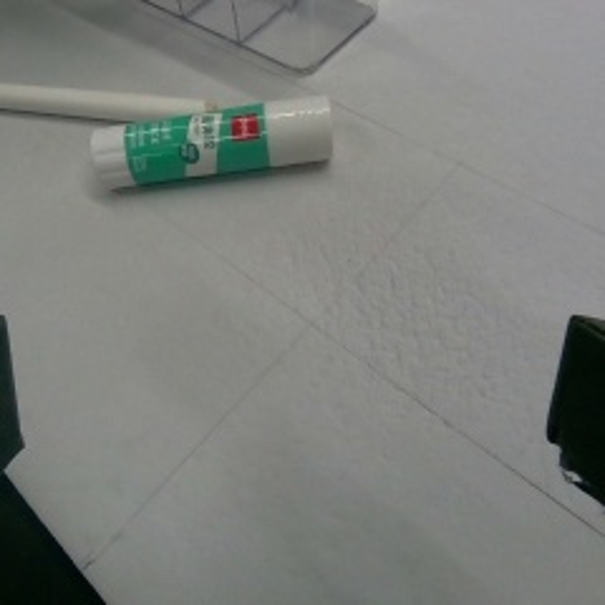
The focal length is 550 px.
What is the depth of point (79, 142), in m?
0.257
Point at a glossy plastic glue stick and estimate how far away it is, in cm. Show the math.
Position in the image: (265, 134)
Edges: (95, 159), (332, 126)
Apparent size = √((332 − 95)² + (159 − 126)²) = 239 px
True size ≈ 9.5 cm
Depth = focal length × true size / apparent size = 550 × 9.5 / 239 = 21.9 cm
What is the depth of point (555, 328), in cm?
17.9
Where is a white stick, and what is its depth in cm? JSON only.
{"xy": [59, 102], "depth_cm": 26.1}
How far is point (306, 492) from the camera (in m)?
0.167
